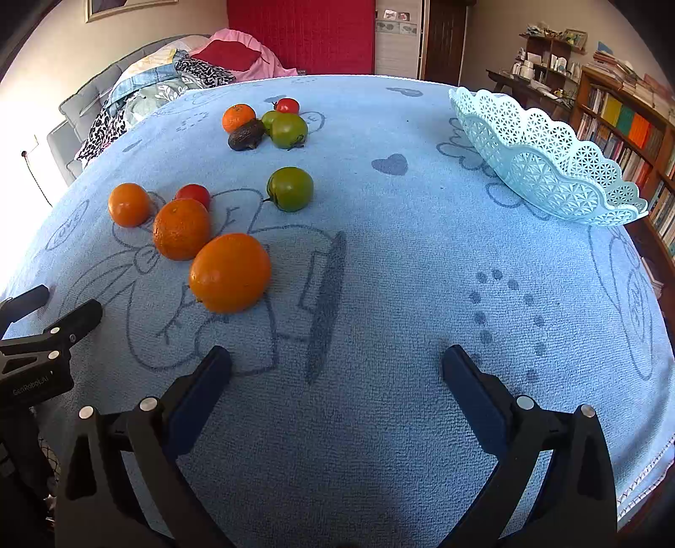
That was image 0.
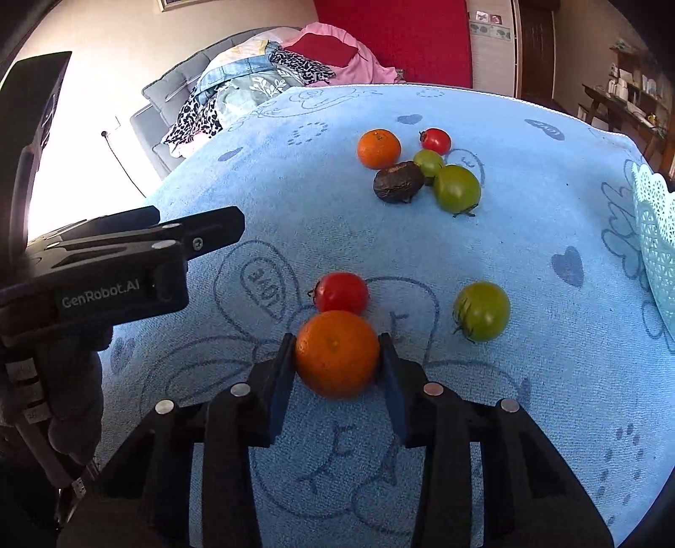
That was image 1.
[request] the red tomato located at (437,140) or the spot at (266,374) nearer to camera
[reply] spot at (266,374)
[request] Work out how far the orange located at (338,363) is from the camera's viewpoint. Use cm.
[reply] 9.9
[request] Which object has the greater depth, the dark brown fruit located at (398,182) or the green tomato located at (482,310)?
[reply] dark brown fruit
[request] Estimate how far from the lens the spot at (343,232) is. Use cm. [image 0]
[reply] 15.4
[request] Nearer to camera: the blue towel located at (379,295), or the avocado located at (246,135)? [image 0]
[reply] blue towel
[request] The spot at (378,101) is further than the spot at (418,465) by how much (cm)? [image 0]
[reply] 22.4
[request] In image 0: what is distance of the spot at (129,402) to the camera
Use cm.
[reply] 9.2
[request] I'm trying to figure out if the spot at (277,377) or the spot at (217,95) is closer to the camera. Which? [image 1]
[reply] spot at (277,377)
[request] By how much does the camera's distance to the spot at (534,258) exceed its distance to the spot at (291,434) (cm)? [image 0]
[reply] 4.3
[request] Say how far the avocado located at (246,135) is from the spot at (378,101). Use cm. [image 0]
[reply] 21.2
